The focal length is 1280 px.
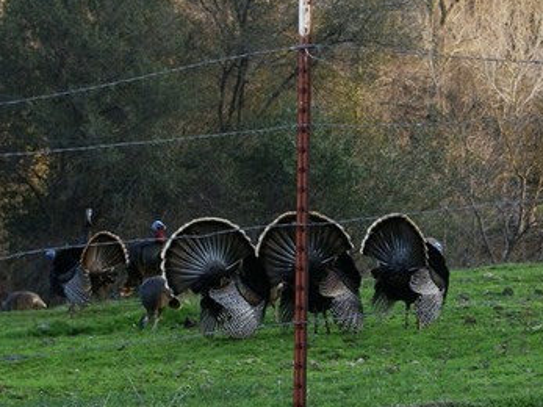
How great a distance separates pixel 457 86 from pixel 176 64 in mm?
11297

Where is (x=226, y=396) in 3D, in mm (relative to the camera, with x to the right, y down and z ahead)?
(-485, 2085, 13910)

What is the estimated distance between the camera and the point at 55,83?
35.2 meters

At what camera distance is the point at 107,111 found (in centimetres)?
3505

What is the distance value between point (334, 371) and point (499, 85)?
28.6m

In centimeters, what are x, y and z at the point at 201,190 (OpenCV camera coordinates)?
(-195, -37, 3620)

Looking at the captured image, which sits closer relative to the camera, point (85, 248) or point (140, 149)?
point (85, 248)

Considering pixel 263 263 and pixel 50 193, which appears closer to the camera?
pixel 263 263

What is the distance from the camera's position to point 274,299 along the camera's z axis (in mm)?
20024

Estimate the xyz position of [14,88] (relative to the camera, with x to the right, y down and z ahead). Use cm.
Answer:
(-688, -310, 3529)

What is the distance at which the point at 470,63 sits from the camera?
42289 mm

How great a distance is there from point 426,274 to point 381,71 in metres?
22.1

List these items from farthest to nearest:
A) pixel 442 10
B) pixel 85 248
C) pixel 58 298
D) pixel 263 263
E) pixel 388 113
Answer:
pixel 442 10, pixel 388 113, pixel 58 298, pixel 85 248, pixel 263 263

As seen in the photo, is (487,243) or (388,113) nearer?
(487,243)

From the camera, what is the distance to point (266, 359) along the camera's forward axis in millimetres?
16689

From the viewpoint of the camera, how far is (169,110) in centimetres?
3592

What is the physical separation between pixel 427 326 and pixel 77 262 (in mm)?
9780

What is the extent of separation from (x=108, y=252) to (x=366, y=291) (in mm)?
5806

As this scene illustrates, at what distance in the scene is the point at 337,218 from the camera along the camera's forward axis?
33.3 m

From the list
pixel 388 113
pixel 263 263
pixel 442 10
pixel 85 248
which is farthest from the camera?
pixel 442 10

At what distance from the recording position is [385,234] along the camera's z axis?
18.5 meters

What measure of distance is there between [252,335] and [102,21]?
19057mm

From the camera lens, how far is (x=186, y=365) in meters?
16.7
